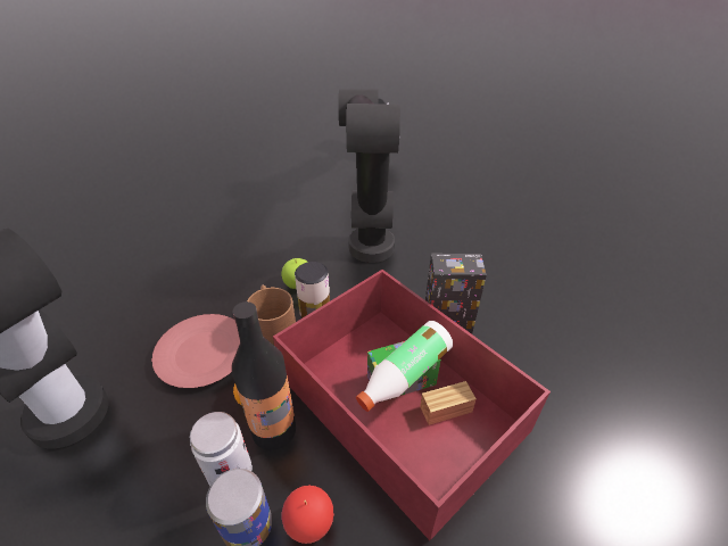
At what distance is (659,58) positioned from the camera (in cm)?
221.5

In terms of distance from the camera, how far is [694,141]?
1.601 metres

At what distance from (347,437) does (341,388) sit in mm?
128

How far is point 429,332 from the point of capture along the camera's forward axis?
0.792 metres

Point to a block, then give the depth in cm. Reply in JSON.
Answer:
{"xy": [447, 403], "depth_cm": 80.2}

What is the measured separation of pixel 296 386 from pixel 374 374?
6.55 inches

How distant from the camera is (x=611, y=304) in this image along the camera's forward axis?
1.037 m

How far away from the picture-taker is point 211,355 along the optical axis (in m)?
0.926

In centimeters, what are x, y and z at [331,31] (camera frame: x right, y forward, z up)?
(-17.4, 252.5, 129.5)

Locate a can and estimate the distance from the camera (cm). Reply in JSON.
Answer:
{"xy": [239, 509], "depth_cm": 61.2}

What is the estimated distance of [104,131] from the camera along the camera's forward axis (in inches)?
64.95

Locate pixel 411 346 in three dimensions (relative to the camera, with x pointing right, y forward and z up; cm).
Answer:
(7.8, 77.7, -12.1)

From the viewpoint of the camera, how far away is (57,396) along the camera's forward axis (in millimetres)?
753

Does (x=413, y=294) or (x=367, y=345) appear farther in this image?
(x=367, y=345)

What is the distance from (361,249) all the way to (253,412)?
512 millimetres

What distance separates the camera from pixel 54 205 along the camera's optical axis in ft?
4.313

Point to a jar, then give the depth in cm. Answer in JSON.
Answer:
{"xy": [218, 445], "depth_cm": 65.5}

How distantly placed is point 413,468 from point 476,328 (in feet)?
1.106

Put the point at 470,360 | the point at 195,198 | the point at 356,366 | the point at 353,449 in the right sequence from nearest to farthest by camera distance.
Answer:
1. the point at 353,449
2. the point at 470,360
3. the point at 356,366
4. the point at 195,198

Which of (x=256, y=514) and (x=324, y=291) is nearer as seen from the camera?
(x=256, y=514)

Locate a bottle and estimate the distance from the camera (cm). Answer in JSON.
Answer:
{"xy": [406, 364], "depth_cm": 75.7}
